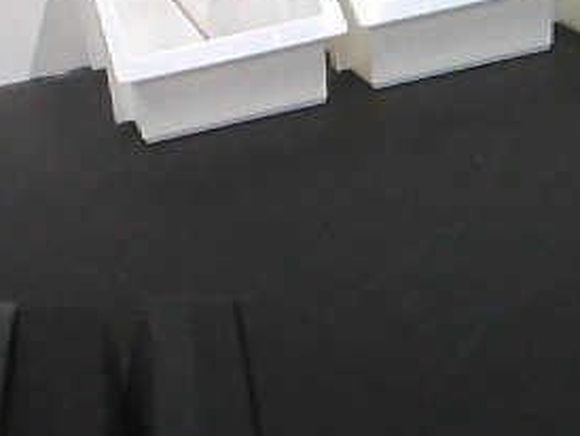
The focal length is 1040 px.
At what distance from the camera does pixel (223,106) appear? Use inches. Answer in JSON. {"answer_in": 27.6}
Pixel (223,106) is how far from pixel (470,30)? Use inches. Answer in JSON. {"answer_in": 7.0}
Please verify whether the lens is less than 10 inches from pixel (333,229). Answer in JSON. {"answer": false}
